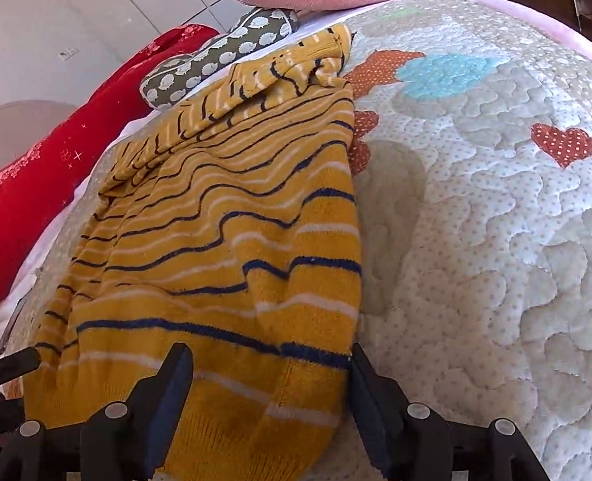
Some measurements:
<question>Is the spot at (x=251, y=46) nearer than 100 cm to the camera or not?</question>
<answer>Yes.</answer>
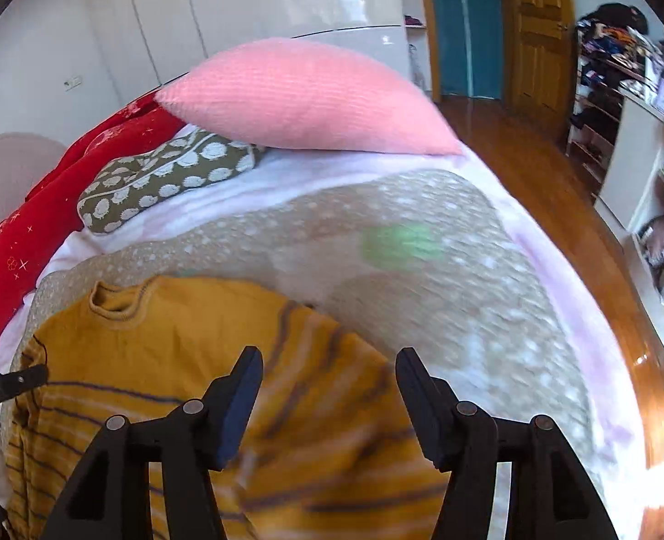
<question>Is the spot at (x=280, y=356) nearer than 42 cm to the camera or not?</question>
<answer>Yes.</answer>
